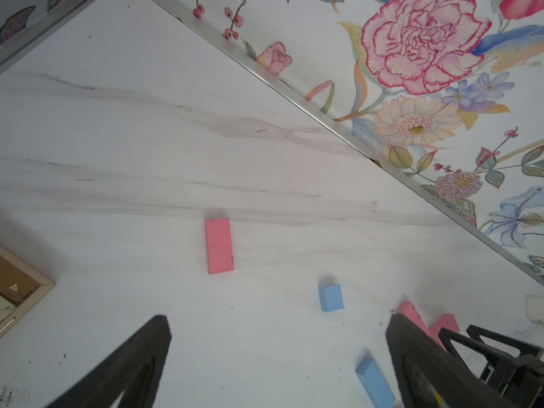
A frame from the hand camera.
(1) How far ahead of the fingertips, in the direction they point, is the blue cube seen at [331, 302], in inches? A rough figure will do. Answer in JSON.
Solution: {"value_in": 6}
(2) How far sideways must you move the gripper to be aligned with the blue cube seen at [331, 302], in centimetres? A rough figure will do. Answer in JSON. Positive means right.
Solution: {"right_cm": 7}
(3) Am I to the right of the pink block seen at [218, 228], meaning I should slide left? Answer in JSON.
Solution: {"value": true}
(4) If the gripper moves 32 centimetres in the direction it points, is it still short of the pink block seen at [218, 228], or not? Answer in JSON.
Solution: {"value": false}
